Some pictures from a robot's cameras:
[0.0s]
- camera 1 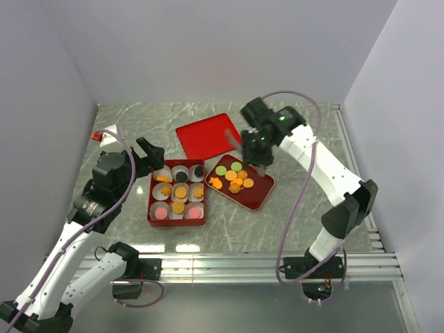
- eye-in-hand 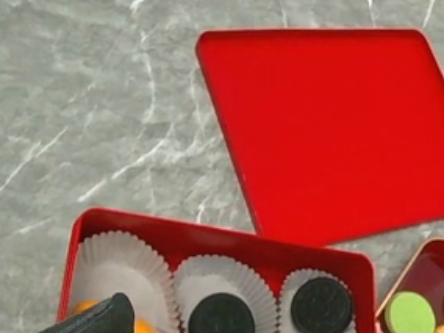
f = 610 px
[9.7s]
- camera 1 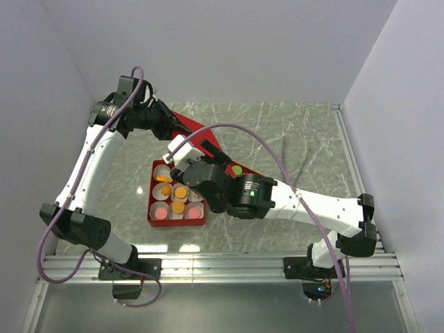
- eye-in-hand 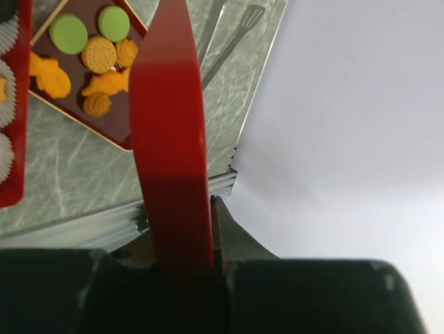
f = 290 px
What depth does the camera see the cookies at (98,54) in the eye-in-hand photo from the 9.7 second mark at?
0.388 m.
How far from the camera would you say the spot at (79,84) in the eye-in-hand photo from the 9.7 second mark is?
0.396 m.
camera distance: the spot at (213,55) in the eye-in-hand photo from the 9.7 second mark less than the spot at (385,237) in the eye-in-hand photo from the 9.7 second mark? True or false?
True.
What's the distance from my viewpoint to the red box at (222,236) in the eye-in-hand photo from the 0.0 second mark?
0.405 m.
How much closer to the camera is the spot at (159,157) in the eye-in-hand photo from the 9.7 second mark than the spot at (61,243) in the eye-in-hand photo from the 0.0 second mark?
0.372 m.
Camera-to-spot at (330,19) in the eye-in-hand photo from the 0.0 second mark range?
0.600 m.
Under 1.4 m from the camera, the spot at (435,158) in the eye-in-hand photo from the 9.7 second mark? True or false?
True.
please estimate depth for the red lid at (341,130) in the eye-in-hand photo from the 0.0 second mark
0.542 m.
